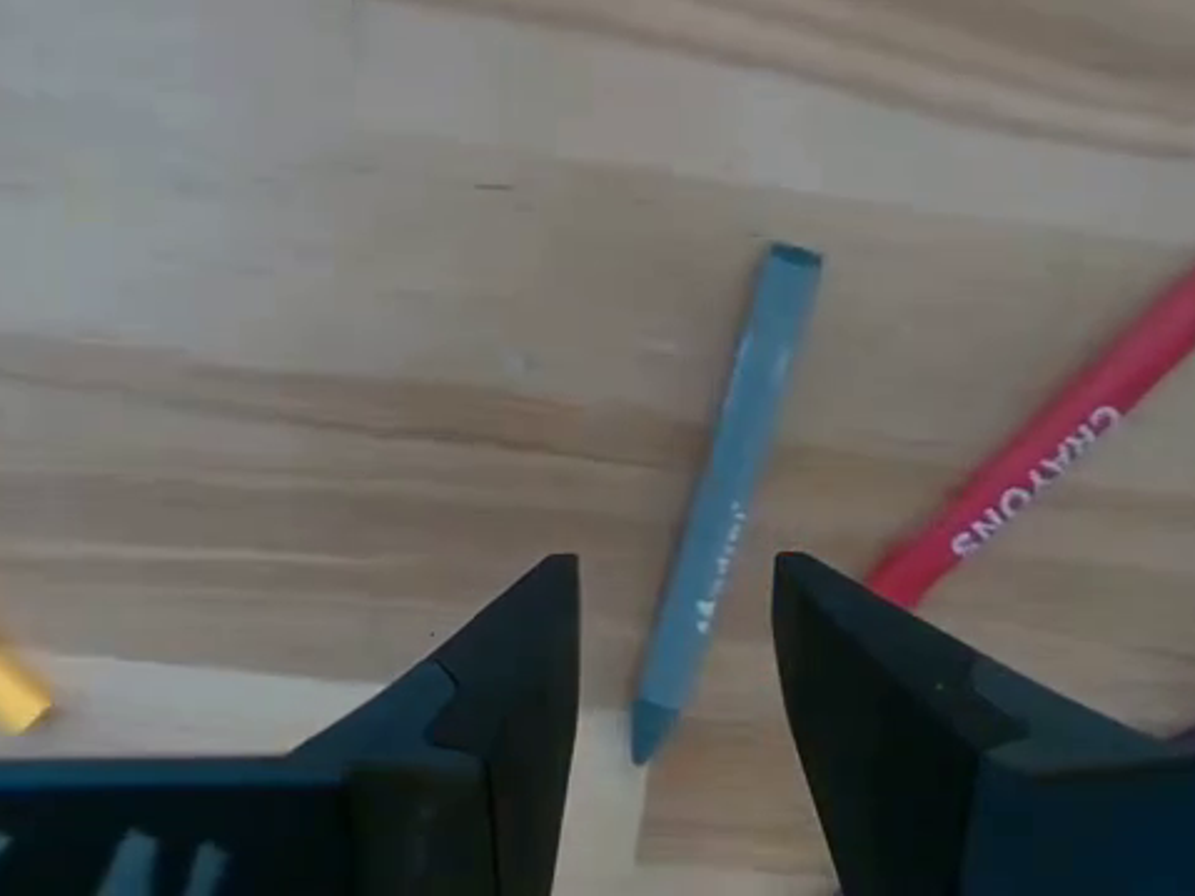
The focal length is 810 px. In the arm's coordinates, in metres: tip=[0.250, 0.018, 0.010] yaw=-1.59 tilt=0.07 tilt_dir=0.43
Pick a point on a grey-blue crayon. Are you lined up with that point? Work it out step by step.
Grey-blue crayon: at (724, 500)
Where the gripper would land: (677, 520)
Error right in the image ≈ 0.008 m
Error up in the image ≈ 0.004 m
Image right, in the arm's axes = (cos(yaw), sin(yaw)) = (cos(-1.59), sin(-1.59)) = (-0.019, -1.000)
Image up, in the arm's axes = (-sin(yaw), cos(yaw)) = (1.000, -0.019)
Move = error right · image right + error up · image up = 0.008 · (-0.019, -1.000) + 0.004 · (1.000, -0.019) = (0.004, -0.008) m
Goal = tip + move = (0.250, 0.018) + (0.004, -0.008) = (0.254, 0.010) m
Distance to move = √(0.004² + (-0.008)²) = 0.009 m
Lined up (within 0.02 m)? 0.009 < 0.02, so yes
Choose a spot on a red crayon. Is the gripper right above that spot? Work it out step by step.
Red crayon: at (1093, 423)
Where the gripper would land: (677, 520)
Error right in the image ≈ 0.065 m
Error up in the image ≈ 0.018 m
Image right, in the arm's axes = (cos(yaw), sin(yaw)) = (cos(-1.59), sin(-1.59)) = (-0.019, -1.000)
Image up, in the arm's axes = (-sin(yaw), cos(yaw)) = (1.000, -0.019)
Move = error right · image right + error up · image up = 0.065 · (-0.019, -1.000) + 0.018 · (1.000, -0.019) = (0.017, -0.065) m
Goal = tip + move = (0.250, 0.018) + (0.017, -0.065) = (0.267, -0.047) m
Distance to move = √(0.017² + (-0.065)²) = 0.067 m
Lined up (within 0.02 m)? 0.067 ≥ 0.02, so no
